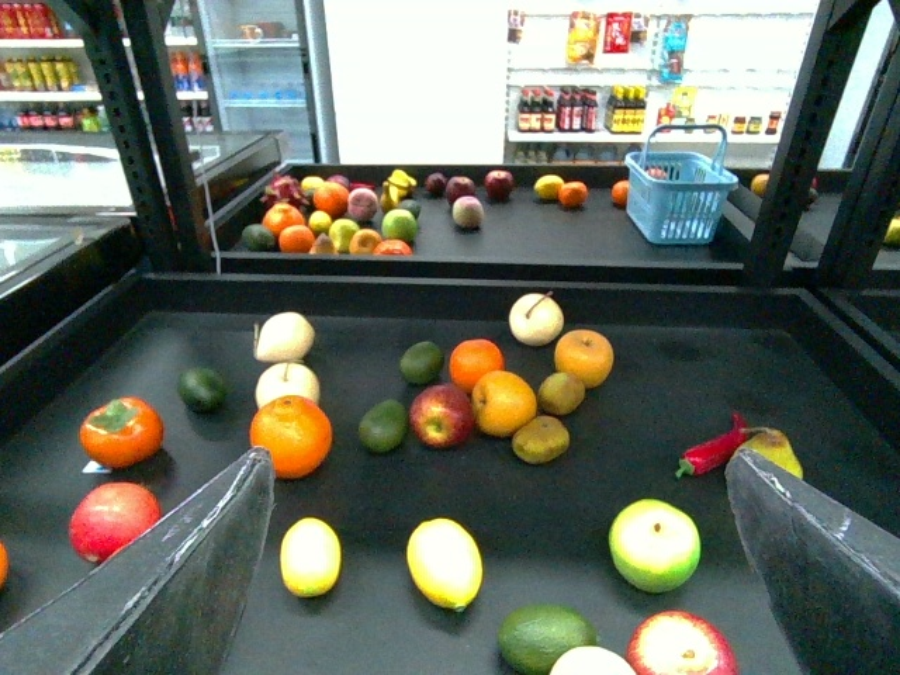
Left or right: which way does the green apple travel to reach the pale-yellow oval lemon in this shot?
left
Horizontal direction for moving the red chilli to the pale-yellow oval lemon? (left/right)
left
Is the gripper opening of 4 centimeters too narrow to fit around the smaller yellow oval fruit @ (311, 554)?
Yep.
